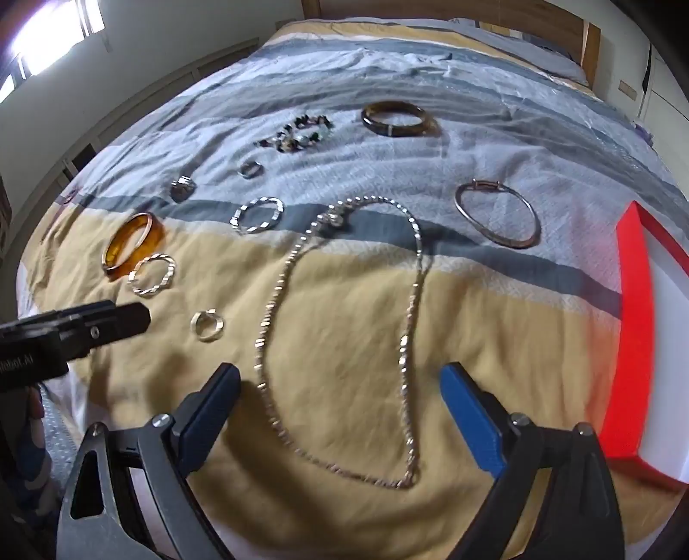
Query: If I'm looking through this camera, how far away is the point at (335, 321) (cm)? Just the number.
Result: 12.8
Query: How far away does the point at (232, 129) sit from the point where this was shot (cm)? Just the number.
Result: 27.9
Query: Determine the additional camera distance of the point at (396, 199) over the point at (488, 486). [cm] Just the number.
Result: 9.5
